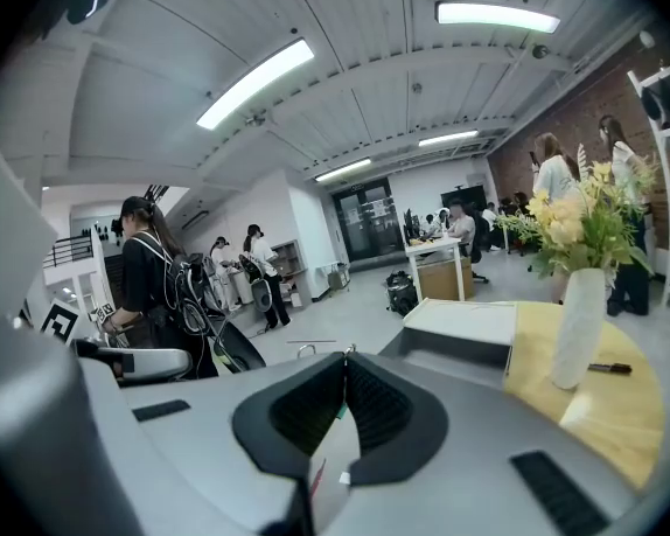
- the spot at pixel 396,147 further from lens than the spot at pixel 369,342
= Yes
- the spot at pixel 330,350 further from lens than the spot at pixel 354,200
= No
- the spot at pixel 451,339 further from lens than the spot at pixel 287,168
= No
